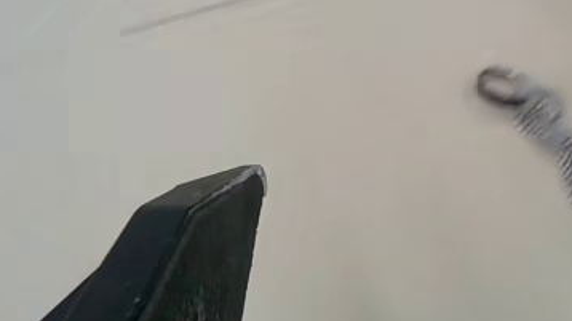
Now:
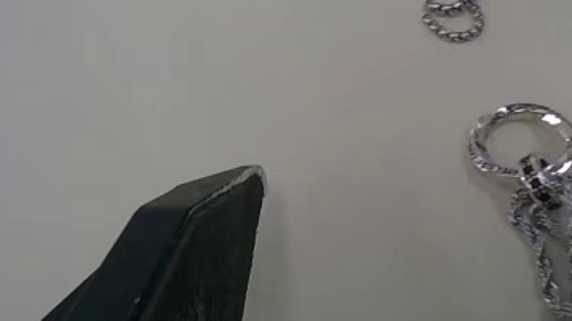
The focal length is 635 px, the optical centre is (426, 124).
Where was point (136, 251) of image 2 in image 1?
on the gripper
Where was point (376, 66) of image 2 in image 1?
out of view
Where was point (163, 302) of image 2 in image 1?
on the gripper
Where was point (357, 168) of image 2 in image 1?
out of view
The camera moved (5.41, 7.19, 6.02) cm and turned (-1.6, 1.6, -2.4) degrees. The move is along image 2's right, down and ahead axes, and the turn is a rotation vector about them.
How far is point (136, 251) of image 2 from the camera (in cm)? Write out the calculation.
Match in image 1: it moves with the camera, so can't triangulate
Depth by eye ~ 6.7 cm
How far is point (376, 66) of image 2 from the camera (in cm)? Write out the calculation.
Match in image 1: out of view, so can't triangulate
Depth by eye ~ 13.7 cm
